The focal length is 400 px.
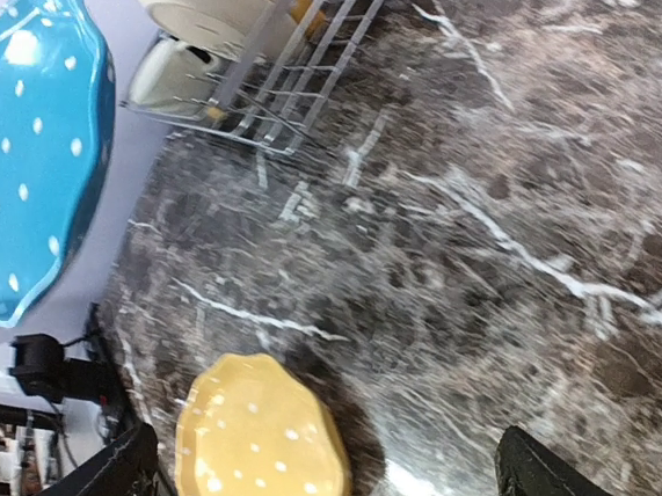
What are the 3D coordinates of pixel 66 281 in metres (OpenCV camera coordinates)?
(-0.502, 0.061, 0.638)

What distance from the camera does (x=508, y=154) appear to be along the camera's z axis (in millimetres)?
222

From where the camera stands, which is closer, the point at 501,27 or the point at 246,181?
the point at 501,27

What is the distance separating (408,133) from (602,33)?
160 mm

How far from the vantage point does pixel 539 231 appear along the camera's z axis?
197 millimetres

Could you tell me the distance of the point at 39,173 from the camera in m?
0.17

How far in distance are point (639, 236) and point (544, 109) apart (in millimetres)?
99

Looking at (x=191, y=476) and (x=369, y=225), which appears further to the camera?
(x=191, y=476)

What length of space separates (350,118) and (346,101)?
23 millimetres

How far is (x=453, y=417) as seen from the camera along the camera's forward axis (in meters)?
0.20

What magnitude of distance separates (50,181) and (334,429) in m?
0.22

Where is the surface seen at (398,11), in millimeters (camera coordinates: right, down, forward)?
(65, -226, 330)

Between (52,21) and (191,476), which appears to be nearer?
(52,21)

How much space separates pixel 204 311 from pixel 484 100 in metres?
0.32

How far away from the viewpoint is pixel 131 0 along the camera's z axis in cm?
56.0

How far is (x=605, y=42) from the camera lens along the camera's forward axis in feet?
0.62

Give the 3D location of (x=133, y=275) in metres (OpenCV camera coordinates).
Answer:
(-0.299, 0.041, 0.552)

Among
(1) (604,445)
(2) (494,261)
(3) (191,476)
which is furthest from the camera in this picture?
(3) (191,476)

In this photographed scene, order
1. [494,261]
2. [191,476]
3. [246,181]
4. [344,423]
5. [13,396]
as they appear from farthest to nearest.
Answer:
1. [13,396]
2. [246,181]
3. [191,476]
4. [344,423]
5. [494,261]

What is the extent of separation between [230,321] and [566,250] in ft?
0.93

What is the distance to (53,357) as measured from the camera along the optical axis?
445mm

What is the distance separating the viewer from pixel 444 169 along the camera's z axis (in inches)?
9.85

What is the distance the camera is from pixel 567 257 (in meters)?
0.18
